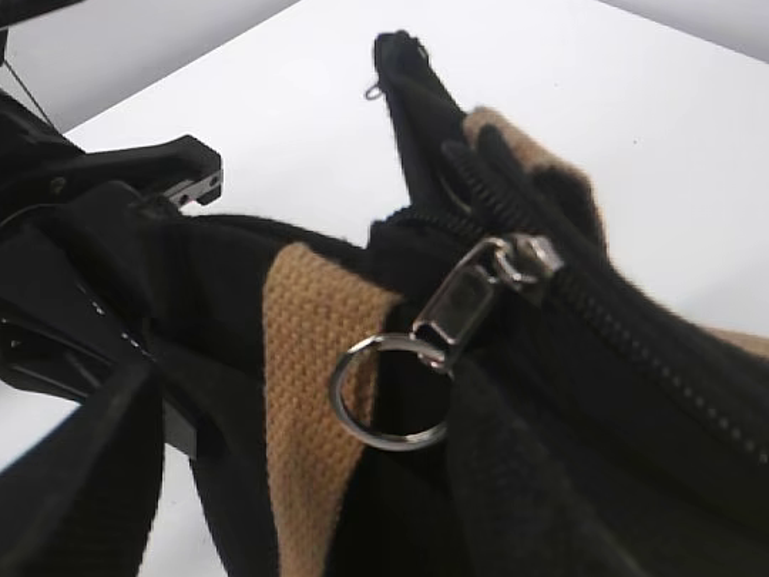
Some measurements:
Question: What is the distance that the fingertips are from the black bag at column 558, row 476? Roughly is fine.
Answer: Close to 0.05 m.

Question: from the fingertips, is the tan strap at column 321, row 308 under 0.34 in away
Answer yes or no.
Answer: No

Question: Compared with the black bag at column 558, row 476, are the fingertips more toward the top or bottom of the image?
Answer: The fingertips are nearer the top of the image than the black bag at column 558, row 476.

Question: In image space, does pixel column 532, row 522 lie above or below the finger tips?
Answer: In the image, pixel column 532, row 522 is below the finger tips.

